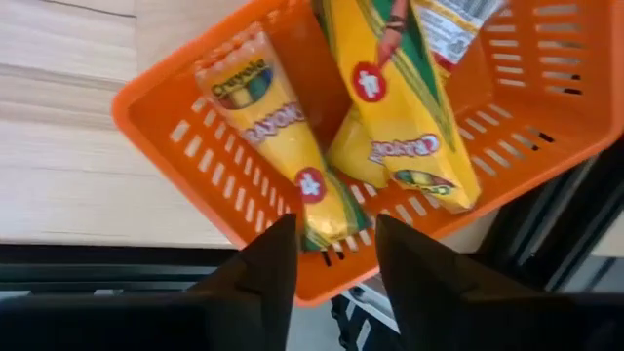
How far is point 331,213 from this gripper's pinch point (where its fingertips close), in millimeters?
24

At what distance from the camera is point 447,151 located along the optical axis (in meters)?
0.116

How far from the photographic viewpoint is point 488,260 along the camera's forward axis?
224 mm

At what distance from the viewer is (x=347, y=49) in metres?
0.110

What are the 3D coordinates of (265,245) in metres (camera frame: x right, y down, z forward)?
(-0.011, 0.018, 0.080)

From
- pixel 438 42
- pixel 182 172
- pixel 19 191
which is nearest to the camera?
pixel 182 172

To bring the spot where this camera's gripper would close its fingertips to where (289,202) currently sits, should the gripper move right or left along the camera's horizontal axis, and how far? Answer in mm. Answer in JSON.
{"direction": "left", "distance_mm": 21}

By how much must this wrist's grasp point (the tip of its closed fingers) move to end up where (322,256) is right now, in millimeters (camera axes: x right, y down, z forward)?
(-5, 18, 31)

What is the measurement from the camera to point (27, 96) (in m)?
0.132

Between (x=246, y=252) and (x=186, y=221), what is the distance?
11.2 centimetres

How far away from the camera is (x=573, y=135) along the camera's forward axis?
0.130m

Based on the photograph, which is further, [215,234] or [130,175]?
[215,234]

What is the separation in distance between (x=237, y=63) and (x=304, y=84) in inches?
1.68

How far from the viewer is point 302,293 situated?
0.427 ft

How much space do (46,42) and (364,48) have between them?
0.406ft

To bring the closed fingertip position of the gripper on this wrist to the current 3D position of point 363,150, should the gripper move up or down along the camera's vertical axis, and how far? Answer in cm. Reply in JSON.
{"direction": "up", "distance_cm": 2.9}

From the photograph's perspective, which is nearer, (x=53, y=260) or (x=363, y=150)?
(x=363, y=150)

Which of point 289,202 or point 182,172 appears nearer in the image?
point 182,172

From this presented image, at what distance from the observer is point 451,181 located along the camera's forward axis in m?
0.120

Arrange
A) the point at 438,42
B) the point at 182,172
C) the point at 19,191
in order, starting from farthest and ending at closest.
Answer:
the point at 19,191
the point at 438,42
the point at 182,172

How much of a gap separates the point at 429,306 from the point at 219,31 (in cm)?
8.4

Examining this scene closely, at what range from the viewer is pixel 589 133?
0.127 metres

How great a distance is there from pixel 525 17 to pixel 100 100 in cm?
18.2

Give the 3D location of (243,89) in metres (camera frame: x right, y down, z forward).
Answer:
(-0.024, -0.030, 0.115)

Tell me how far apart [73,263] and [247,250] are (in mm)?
144

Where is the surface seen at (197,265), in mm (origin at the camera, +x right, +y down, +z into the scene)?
(-65, 53, 182)

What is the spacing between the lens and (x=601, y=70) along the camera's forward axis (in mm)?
116
